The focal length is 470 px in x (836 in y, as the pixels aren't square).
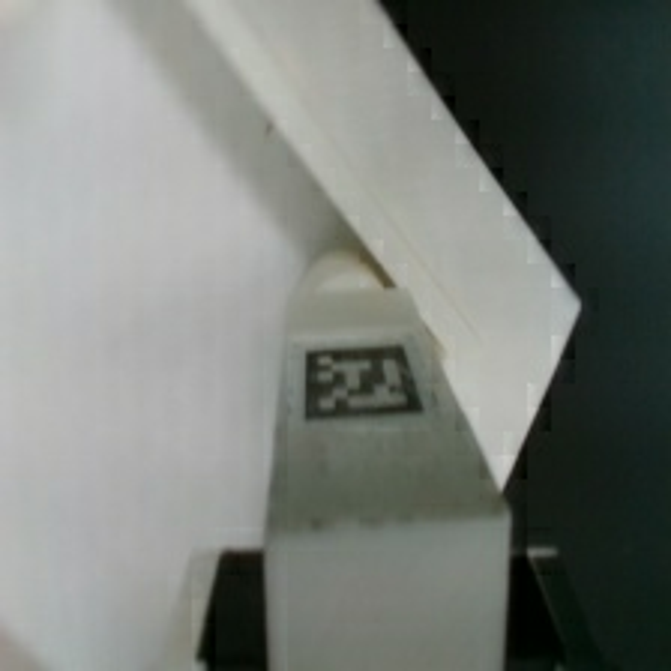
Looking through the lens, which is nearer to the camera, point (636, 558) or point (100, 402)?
point (100, 402)

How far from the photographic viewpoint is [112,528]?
146mm

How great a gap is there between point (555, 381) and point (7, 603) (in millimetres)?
179

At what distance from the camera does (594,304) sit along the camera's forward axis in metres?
0.154

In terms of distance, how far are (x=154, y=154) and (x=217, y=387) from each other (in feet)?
0.136

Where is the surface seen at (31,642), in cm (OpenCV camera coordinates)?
(-9.7, 5.5, 14.9)

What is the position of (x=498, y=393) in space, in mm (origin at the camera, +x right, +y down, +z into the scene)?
(42, 10, 126)

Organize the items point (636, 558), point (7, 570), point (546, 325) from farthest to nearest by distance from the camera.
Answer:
point (636, 558) > point (7, 570) > point (546, 325)

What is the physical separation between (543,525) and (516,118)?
0.078 meters

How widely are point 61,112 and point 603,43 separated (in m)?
0.157

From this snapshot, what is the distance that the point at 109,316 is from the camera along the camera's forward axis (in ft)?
0.452

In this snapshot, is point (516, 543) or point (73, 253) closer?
point (73, 253)

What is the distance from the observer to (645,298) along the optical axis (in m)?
0.156

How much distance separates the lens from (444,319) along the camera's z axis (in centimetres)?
12.1

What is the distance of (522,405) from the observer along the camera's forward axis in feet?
0.417

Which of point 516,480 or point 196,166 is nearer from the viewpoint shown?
point 196,166

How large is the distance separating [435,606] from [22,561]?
5.50 inches

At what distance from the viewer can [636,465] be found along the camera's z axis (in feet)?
0.535

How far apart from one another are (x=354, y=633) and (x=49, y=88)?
0.120 metres

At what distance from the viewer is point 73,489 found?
14.4 cm

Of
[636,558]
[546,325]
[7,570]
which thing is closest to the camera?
[546,325]

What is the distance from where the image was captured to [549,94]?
144 mm

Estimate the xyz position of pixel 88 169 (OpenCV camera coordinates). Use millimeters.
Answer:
(-70, -25, 132)
